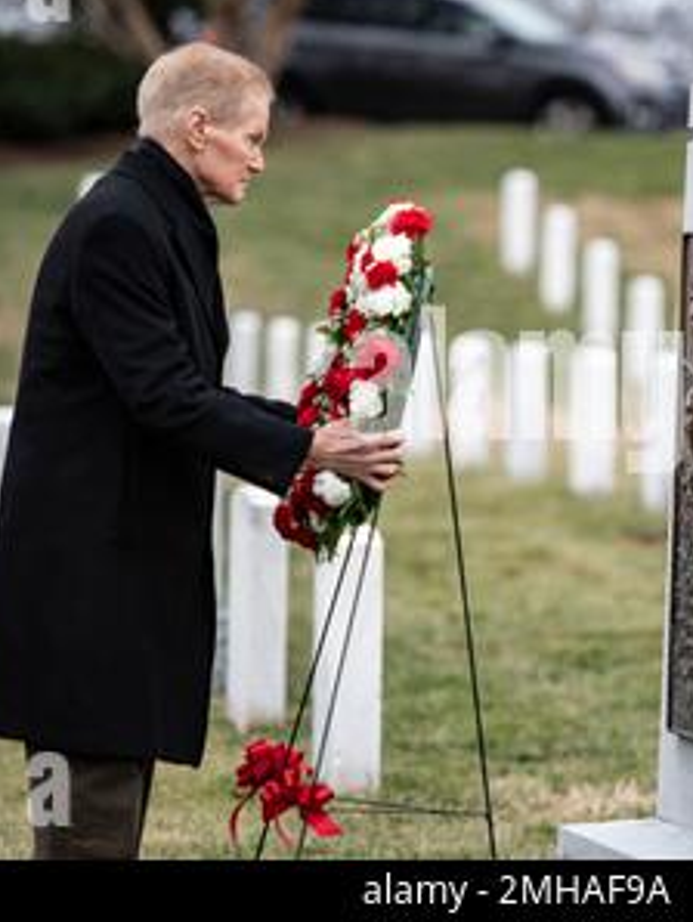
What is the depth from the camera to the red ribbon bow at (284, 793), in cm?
649.2
